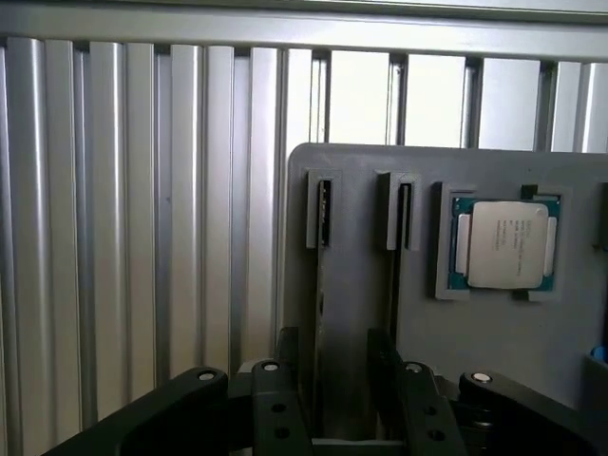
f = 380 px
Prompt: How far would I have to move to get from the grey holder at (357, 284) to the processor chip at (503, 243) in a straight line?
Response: Approx. 0.073 m.

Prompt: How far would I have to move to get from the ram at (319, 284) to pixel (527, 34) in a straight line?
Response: Approx. 0.169 m.

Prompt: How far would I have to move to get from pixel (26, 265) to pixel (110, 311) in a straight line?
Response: Approx. 0.050 m.

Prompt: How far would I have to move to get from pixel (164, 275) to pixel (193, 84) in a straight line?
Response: Approx. 0.101 m.

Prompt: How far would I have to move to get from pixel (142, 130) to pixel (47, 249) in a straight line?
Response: Approx. 0.080 m.

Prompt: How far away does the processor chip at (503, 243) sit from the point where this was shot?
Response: Approx. 0.178 m.

